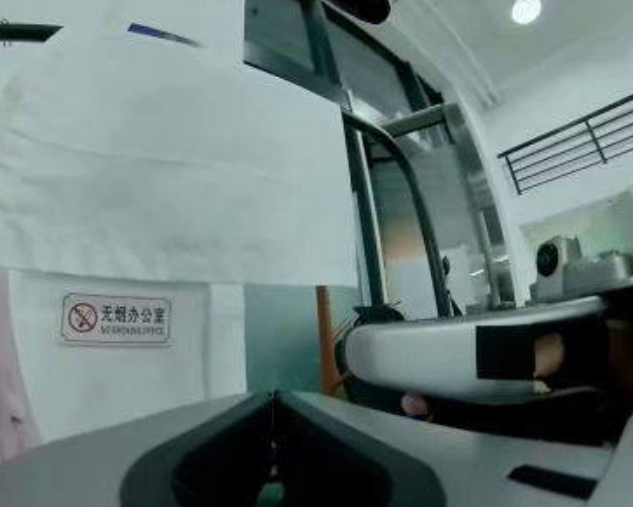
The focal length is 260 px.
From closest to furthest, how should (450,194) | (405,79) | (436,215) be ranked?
(436,215) < (450,194) < (405,79)

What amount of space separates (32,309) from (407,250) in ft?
6.467

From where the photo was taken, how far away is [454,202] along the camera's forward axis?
2.419 meters

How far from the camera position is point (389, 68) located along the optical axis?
2.949 meters

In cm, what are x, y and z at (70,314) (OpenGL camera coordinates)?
(-53.5, -13.4, -42.1)

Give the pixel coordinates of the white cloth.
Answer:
[154, 180]

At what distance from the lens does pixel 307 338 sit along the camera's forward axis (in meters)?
1.189

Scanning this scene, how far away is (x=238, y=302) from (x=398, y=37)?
381.2 cm

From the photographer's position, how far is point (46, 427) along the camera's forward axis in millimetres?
319

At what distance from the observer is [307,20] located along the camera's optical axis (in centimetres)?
220.5

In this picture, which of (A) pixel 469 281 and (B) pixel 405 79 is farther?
(B) pixel 405 79

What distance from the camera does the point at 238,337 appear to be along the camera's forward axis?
646mm

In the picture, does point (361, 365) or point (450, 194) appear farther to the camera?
point (450, 194)

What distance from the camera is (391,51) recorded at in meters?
3.021

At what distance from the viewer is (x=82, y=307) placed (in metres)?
0.441

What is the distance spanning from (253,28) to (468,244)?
2640 mm

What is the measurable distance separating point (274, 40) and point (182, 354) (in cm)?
240.0

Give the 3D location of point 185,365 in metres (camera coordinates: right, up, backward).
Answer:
(-0.310, -0.272, -0.555)
